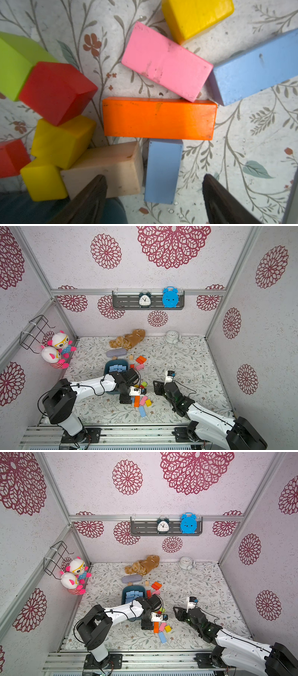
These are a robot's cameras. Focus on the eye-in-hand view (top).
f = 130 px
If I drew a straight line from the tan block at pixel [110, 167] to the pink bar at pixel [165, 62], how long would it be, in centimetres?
roughly 8.1 centimetres
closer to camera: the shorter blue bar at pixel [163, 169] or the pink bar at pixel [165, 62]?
the pink bar
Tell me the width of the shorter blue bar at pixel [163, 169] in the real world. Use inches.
roughly 1.1 inches
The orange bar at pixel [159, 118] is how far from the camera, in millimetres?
roughly 102 millimetres
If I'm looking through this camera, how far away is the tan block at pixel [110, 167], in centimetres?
roughly 9.3 centimetres
